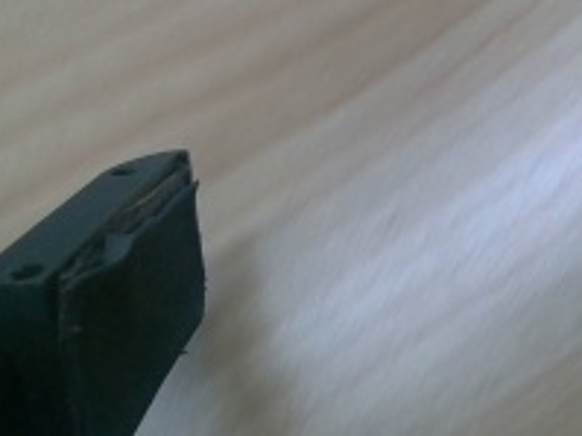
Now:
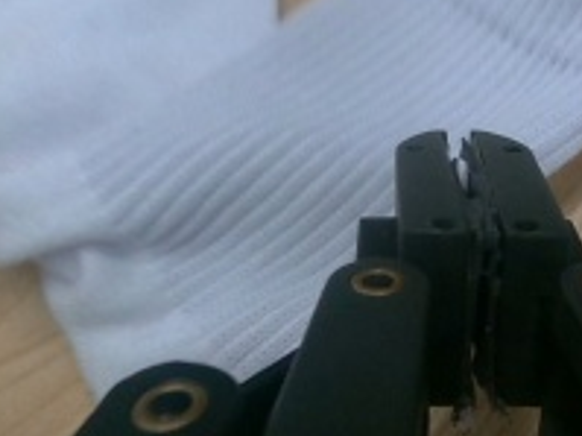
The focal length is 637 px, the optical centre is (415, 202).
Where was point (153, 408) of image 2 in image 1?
on the gripper
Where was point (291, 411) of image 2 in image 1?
on the gripper
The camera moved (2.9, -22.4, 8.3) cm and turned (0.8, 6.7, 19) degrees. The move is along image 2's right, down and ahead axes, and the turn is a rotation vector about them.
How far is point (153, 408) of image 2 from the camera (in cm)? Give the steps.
Match in image 1: it moves with the camera, so can't triangulate
Depth ≈ 6.1 cm
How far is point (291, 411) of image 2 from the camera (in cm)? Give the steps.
Match in image 1: it moves with the camera, so can't triangulate
Depth ≈ 5.7 cm
